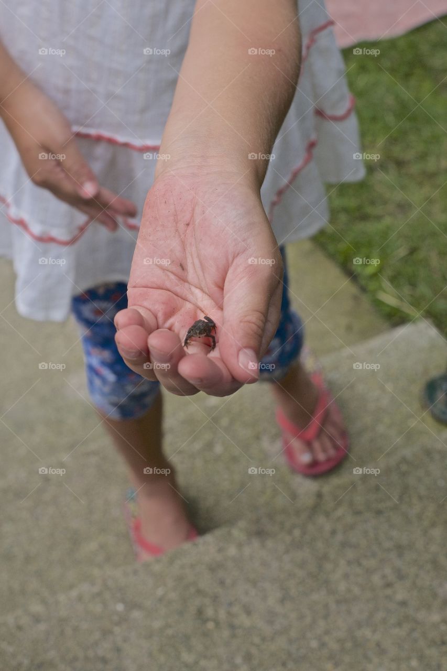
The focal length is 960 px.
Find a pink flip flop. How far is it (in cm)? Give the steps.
Location: (312, 432)
Edge pixels: (308, 474), (317, 370)
Apparent size = sqrt((317 - 308)**2 + (474 - 370)**2) = 104 px
Actual size ~ 14.1 cm
Depth = focal length * actual size / apparent size = 960 * 14.1 / 104 = 130.2 cm
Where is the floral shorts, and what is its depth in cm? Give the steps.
Location: (130, 385)
Edge pixels: (84, 354), (301, 342)
Apparent size = sqrt((301 - 84)**2 + (354 - 342)**2) = 217 px
Actual size ~ 26.5 cm
Depth = focal length * actual size / apparent size = 960 * 26.5 / 217 = 117.2 cm
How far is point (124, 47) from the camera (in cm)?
102.6
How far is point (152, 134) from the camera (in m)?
1.064
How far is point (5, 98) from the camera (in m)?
1.028
